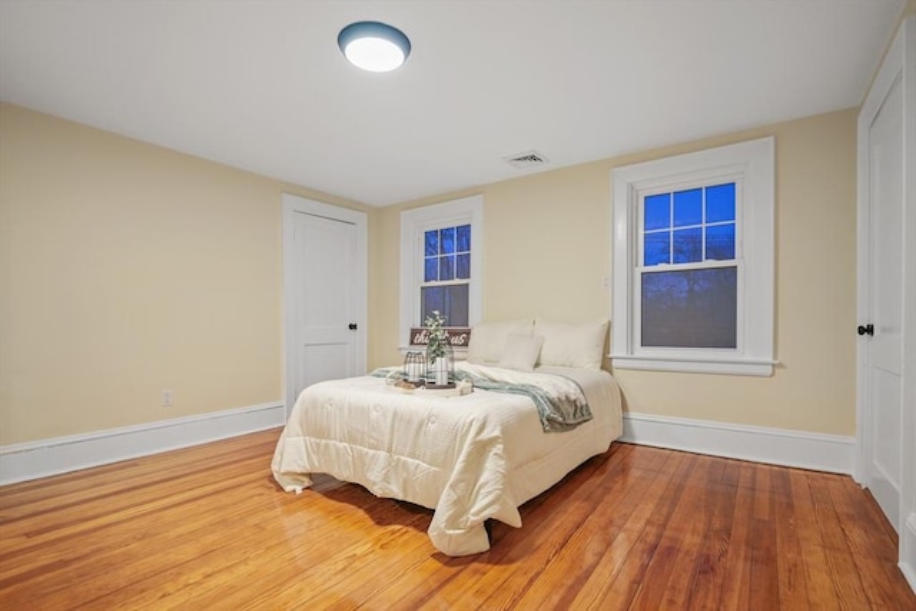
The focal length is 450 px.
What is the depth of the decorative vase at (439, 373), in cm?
262.7
